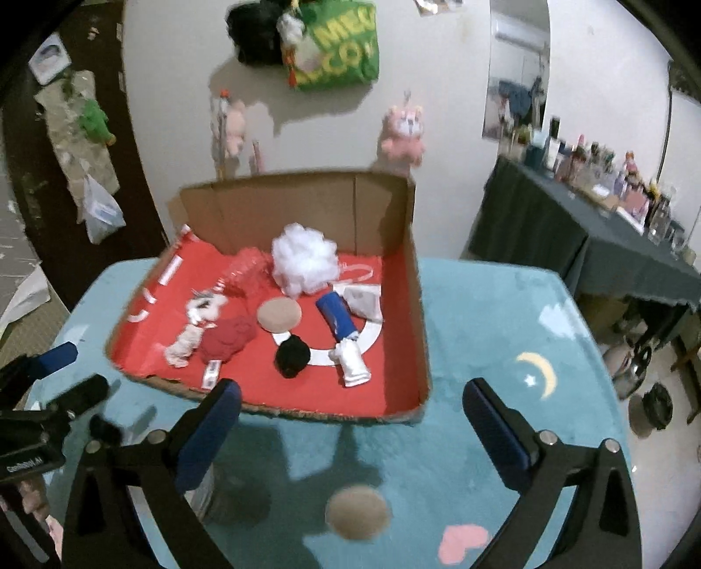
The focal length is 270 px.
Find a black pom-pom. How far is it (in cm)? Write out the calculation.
Pixel: (292, 356)
Endpoints: (277, 369), (306, 343)
Apparent size = √((306 - 277)² + (369 - 343)²) = 39 px
True size ≈ 4.0 cm
Distance = focal length × true size / apparent size = 270 × 4.0 / 39 = 27.7 cm
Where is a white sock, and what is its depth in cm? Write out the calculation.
Pixel: (353, 363)
Endpoints: (343, 338), (359, 384)
Apparent size = √((359 - 343)² + (384 - 338)²) = 49 px
True size ≈ 4.9 cm
Distance = focal length × true size / apparent size = 270 × 4.9 / 49 = 27.0 cm
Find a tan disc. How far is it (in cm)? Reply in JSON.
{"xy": [357, 512], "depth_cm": 12.3}
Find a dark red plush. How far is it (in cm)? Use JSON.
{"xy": [228, 339], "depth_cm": 26.6}
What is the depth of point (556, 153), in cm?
73.1
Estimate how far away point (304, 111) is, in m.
0.89
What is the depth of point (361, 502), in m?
0.13
